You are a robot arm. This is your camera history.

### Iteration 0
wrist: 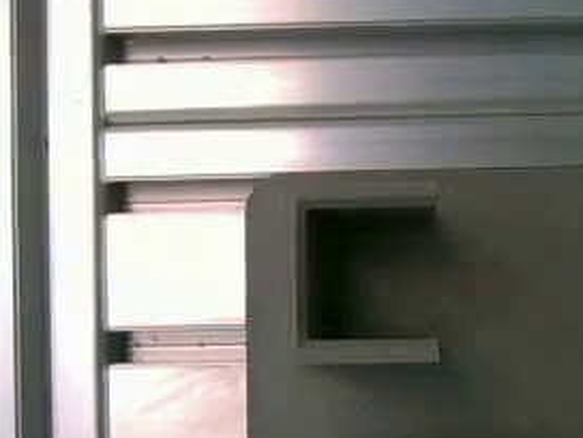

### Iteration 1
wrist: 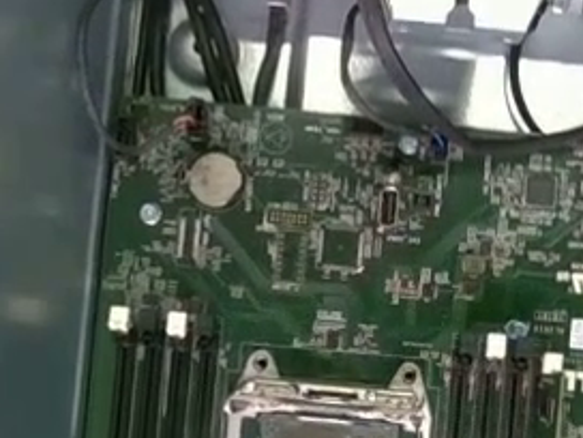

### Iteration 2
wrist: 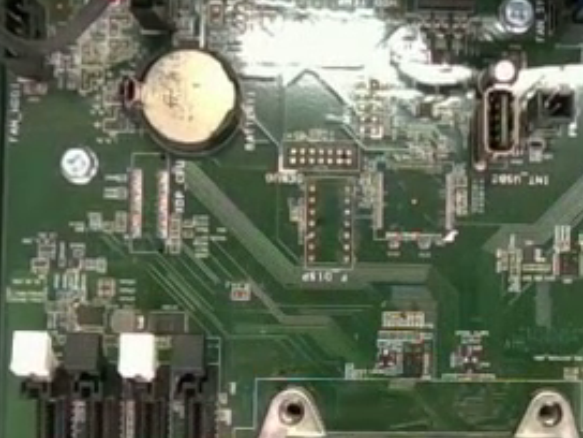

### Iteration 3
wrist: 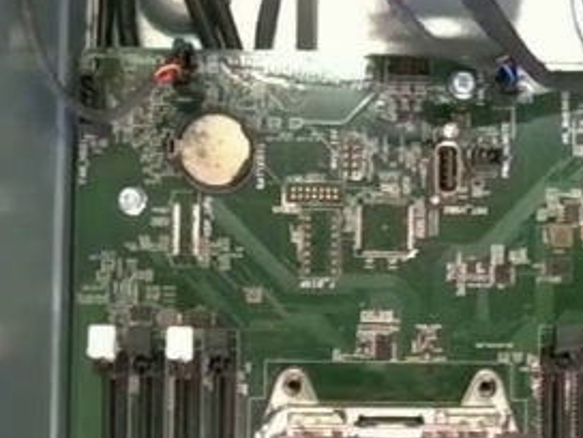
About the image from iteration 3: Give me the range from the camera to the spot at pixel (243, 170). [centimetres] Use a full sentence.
Along the camera's viewing axis, the spot at pixel (243, 170) is 24.5 centimeters out.
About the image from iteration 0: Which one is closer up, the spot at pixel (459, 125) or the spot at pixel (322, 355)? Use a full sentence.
For the spot at pixel (459, 125) versus the spot at pixel (322, 355), closer to the camera is the spot at pixel (322, 355).
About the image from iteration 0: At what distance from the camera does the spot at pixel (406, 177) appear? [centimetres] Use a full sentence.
From the lens, the spot at pixel (406, 177) is about 22.4 centimeters away.
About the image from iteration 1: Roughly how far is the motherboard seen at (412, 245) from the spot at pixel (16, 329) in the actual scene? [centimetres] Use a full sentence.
The distance separating the motherboard seen at (412, 245) and the spot at pixel (16, 329) is roughly 14.3 centimeters.
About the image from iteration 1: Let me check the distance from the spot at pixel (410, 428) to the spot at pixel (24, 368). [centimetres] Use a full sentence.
The distance of the spot at pixel (410, 428) from the spot at pixel (24, 368) is about 13.7 centimeters.
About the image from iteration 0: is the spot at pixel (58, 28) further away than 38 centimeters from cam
no
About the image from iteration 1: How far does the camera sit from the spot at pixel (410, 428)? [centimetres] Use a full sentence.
The spot at pixel (410, 428) has a depth from the camera of 31.1 centimeters.
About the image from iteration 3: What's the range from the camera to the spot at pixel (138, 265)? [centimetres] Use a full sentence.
The distance from the camera to the spot at pixel (138, 265) comes out to 24.8 centimeters.
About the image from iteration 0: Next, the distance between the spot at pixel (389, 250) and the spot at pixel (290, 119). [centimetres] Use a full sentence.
The vector from the spot at pixel (389, 250) to the spot at pixel (290, 119) has a length of 4.5 centimeters.
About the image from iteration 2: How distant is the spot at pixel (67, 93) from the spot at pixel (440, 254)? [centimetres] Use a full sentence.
Measured point to point, the spot at pixel (440, 254) and the spot at pixel (67, 93) are 8.8 centimeters apart.
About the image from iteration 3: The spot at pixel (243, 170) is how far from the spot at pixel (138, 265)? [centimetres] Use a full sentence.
Going straight from the spot at pixel (138, 265) to the spot at pixel (243, 170) covers 4.0 centimeters.
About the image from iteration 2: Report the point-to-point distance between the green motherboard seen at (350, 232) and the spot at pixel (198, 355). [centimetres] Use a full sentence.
Going straight from the green motherboard seen at (350, 232) to the spot at pixel (198, 355) covers 4.3 centimeters.
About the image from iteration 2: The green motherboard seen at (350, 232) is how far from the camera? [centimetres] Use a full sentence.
From the lens, the green motherboard seen at (350, 232) is about 18.5 centimeters away.
